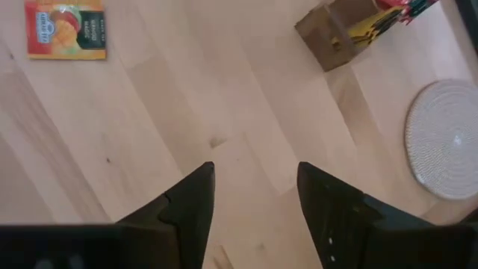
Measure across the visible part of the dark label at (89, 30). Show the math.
Physical size ≈ 2.5 cm
Endpoints: (80, 30), (104, 30)
Size in pixels = 104 − 80 = 24 px
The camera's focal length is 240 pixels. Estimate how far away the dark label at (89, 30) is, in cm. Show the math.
Depth = focal length × physical size / size in pixels = 240 × 2.5 / 24 = 25.0 cm
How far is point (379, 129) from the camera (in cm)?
36.5
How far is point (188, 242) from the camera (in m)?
0.066
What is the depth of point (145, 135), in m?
0.285
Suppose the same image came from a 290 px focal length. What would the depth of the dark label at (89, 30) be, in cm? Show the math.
Depth = focal length × physical size / size in pixels = 290 × 2.5 / 24 = 30.2 cm
